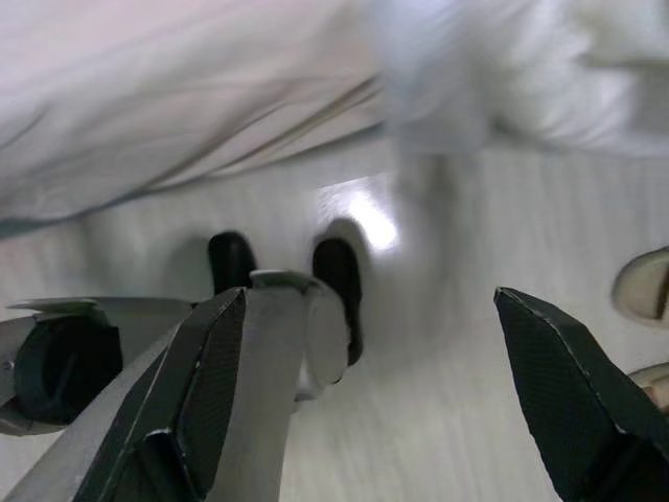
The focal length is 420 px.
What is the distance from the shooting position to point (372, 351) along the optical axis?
0.640 meters

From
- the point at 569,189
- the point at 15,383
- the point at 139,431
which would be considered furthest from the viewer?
the point at 569,189

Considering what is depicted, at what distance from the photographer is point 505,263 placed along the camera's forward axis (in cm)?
60.5

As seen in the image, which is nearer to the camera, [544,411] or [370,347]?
[544,411]

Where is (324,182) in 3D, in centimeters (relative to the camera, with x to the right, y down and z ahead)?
(-1.4, -9.2, 61.8)

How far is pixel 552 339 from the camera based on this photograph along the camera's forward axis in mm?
86

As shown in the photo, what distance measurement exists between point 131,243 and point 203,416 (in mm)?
631

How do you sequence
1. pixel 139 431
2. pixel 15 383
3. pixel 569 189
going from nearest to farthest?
pixel 139 431, pixel 15 383, pixel 569 189

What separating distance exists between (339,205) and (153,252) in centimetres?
29.3

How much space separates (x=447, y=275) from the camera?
61.4cm

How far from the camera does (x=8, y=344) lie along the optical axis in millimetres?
295

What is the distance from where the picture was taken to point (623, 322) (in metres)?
0.595

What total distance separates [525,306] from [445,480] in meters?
0.687

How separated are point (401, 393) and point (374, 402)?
0.146 feet

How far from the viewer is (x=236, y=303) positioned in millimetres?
106

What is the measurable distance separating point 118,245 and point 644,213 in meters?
0.773

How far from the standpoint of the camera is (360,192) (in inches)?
24.05

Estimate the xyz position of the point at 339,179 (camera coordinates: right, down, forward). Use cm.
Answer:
(0.8, -9.6, 61.6)

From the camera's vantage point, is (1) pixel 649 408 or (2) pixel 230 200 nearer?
(1) pixel 649 408

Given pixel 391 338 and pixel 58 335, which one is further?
pixel 391 338

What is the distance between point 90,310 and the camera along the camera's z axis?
0.340m

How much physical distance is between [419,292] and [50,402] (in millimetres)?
464

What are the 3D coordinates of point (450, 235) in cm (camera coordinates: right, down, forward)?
(16.9, -1.3, 60.7)
